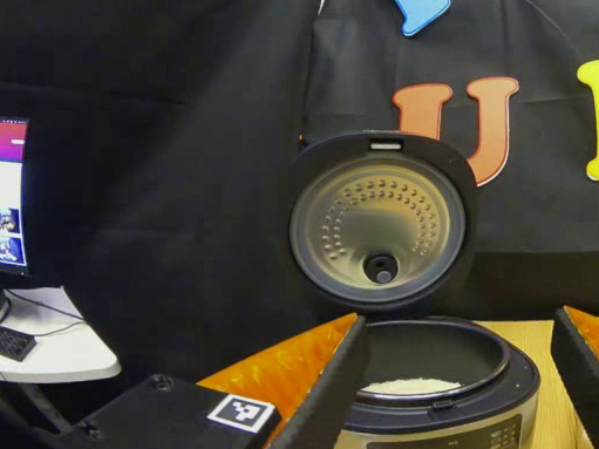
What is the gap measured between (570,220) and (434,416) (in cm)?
61.9

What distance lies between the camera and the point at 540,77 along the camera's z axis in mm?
628

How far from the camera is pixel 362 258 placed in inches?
16.58

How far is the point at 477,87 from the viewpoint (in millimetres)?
741

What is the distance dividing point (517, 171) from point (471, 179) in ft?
1.43

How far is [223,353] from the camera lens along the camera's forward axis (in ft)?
3.14

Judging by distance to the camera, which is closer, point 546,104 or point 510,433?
point 510,433

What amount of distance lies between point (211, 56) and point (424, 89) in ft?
1.93

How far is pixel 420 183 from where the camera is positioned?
1.227 feet

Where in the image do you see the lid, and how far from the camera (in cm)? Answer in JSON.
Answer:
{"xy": [381, 222], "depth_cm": 40.3}

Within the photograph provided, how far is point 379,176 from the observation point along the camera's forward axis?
37.3 centimetres

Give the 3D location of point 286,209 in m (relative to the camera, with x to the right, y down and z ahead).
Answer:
(-0.013, -0.017, 0.381)

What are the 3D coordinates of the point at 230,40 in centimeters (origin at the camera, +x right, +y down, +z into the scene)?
(-24.0, -54.2, 91.8)

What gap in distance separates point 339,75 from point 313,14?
290 mm

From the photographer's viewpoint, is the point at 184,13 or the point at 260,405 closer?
the point at 260,405

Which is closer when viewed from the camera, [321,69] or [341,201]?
[341,201]

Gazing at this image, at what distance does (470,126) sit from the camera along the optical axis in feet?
2.49

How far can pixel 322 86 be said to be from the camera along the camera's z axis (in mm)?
1001

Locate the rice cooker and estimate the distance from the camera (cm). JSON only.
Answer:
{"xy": [431, 415], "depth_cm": 22.6}
